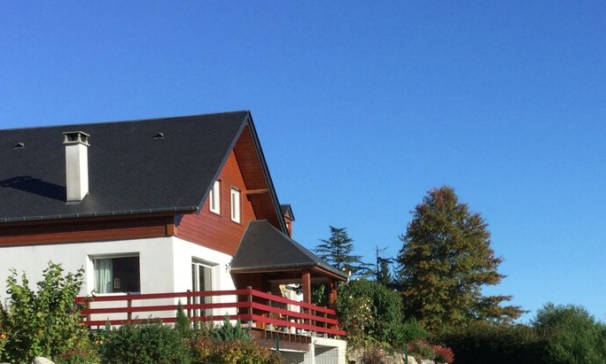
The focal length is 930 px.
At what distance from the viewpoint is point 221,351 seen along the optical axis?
15.2m

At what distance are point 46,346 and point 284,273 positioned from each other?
1671cm

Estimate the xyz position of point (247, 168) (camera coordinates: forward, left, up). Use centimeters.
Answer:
(3005, 179, 42)

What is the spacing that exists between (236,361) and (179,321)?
2059 millimetres

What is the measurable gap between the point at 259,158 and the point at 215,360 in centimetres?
1502

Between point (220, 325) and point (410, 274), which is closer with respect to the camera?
point (220, 325)

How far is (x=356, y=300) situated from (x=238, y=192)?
20.8 feet

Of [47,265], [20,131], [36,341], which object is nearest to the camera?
[36,341]

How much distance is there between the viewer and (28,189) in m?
26.5

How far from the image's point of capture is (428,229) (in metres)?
48.3

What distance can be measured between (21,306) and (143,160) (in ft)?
47.8

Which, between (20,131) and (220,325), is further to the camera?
(20,131)

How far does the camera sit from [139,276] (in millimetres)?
24478

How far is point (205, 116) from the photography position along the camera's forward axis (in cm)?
2945

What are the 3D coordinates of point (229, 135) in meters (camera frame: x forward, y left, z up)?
(27.69, 2.17, 1.39)

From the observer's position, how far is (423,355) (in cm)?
3220

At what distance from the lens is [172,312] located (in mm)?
22774

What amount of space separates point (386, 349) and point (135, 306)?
10.5 metres

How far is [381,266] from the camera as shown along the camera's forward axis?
55.4 m

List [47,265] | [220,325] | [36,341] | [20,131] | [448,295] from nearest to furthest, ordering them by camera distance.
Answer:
[36,341]
[220,325]
[47,265]
[20,131]
[448,295]

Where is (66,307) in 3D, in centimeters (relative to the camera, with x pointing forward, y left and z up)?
(1332, 338, -181)

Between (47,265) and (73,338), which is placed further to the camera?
(47,265)

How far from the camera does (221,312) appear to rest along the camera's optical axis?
24.6 metres
